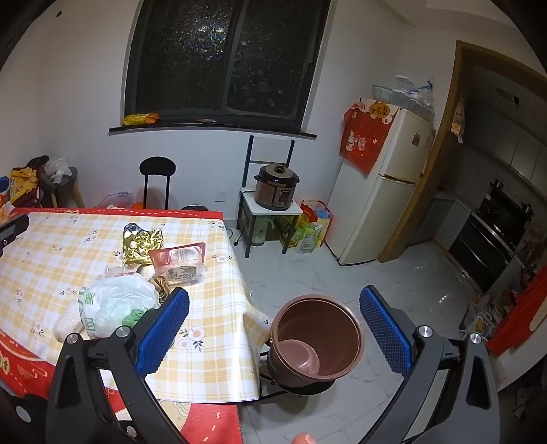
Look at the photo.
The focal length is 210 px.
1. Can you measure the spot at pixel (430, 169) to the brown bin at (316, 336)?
They're about 154.4 cm apart.
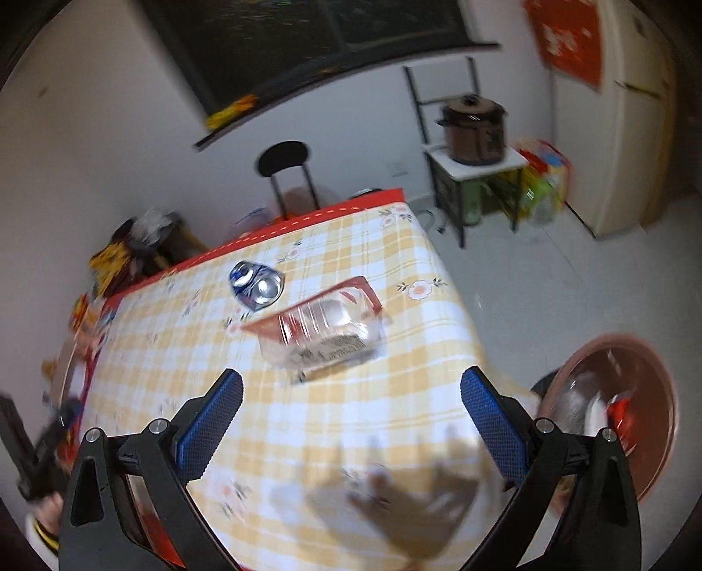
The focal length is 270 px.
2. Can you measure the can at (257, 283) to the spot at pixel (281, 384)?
They're about 18.6 cm apart.
